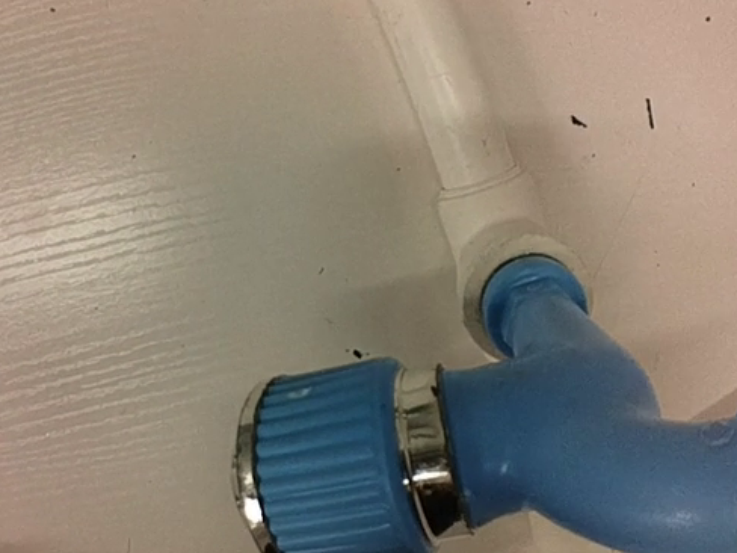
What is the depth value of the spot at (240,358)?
approx. 6.9 inches
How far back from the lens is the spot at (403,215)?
approx. 7.2 inches
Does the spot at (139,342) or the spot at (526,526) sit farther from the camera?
the spot at (526,526)
